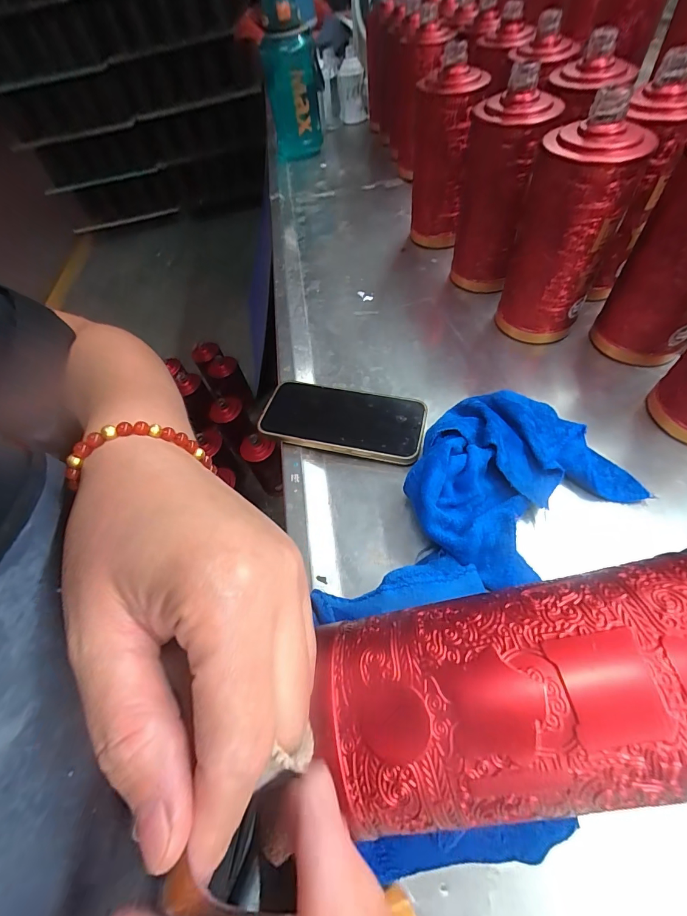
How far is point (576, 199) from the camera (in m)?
0.340
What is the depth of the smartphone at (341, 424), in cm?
38.1
